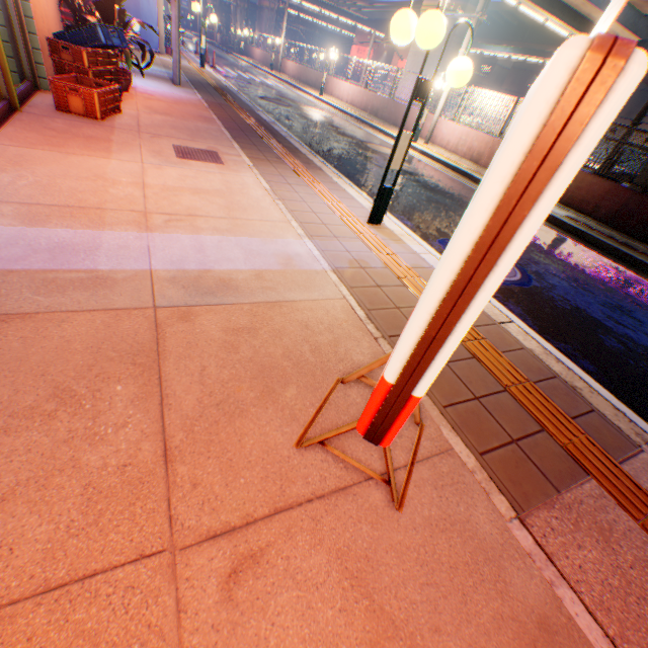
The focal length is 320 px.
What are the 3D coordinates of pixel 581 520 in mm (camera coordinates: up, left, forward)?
(-1066, -1395, 1754)

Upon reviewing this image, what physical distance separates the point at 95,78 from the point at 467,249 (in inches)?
295

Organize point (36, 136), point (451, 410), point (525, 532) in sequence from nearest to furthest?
point (525, 532) → point (451, 410) → point (36, 136)

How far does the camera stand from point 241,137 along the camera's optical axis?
260 inches

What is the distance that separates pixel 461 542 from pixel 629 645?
0.73 metres

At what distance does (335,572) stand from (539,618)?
885 mm

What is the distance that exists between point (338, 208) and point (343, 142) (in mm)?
7177

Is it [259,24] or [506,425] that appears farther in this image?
[259,24]

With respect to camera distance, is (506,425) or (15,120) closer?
(506,425)

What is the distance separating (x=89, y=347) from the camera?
5.98 feet

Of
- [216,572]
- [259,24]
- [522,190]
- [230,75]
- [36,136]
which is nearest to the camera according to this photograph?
[522,190]

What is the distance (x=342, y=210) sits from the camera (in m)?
4.68

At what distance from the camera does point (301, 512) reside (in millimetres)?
1438

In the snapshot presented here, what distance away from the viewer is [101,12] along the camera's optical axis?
577cm

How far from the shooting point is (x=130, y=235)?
2807mm

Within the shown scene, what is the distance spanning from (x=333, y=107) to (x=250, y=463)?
2043 cm

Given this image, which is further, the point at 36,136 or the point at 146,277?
the point at 36,136

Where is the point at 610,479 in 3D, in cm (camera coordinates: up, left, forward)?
(-97, -178, 202)

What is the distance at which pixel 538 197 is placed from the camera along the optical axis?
65 cm

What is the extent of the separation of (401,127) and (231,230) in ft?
7.62

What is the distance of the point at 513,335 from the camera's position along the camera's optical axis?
3125mm

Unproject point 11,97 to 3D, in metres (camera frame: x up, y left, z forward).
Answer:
(3.06, 4.23, 4.38)

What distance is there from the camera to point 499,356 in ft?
9.11
